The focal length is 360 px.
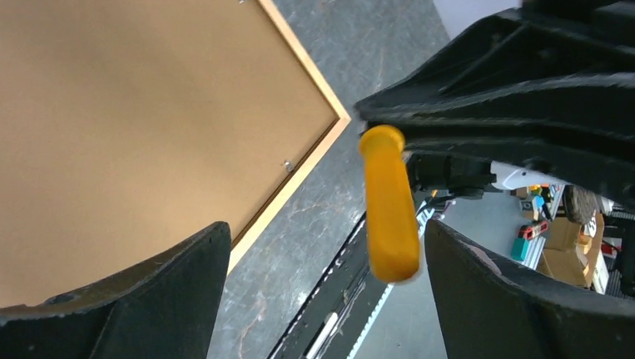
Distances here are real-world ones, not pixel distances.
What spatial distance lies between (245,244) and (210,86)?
177mm

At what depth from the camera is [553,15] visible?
152 mm

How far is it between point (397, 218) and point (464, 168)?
340mm

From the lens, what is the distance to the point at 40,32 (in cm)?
30.1

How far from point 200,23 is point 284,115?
0.135m

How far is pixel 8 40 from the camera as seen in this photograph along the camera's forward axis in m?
0.290

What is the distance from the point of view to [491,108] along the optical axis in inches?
5.33

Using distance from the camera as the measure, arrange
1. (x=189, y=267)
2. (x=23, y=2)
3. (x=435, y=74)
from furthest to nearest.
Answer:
(x=23, y=2) → (x=435, y=74) → (x=189, y=267)

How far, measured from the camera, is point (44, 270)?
302 mm

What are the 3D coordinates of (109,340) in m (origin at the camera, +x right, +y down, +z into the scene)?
(-0.040, 0.031, 0.069)

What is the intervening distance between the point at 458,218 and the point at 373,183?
0.634m

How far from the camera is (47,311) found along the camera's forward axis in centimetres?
6.3

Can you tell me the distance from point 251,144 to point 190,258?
0.322m

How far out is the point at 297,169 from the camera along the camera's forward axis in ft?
1.487

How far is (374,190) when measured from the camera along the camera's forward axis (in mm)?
127

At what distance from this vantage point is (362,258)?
54.2cm

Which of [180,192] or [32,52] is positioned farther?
[180,192]

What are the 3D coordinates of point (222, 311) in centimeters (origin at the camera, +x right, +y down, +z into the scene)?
(-10.6, 14.8, 40.6)

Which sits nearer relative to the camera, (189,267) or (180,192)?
(189,267)

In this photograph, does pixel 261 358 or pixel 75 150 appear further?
pixel 261 358

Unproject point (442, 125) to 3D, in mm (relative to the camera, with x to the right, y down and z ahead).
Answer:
(53, -23, 151)

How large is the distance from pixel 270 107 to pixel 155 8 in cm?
15.3

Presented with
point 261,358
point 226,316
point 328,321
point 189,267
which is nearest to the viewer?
point 189,267
